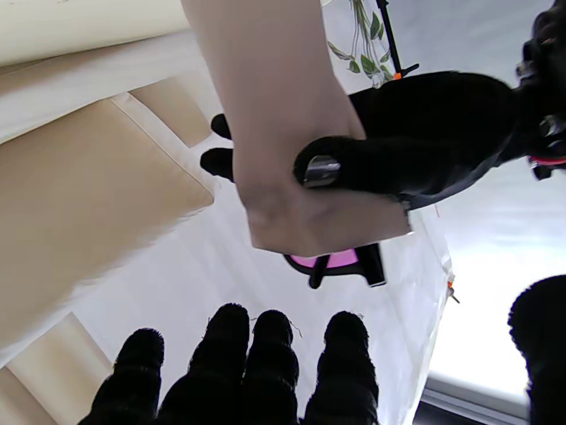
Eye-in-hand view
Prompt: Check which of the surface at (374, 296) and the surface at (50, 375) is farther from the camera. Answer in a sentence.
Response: The surface at (374, 296) is further.

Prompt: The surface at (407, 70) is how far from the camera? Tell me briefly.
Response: About 111.0 cm from the camera.

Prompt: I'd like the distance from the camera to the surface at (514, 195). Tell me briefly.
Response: Somewhere near 112.6 cm.

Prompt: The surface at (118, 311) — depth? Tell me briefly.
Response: 42.2 cm or so.

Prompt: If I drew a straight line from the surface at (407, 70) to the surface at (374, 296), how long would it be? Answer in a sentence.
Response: That's roughly 78.5 cm.

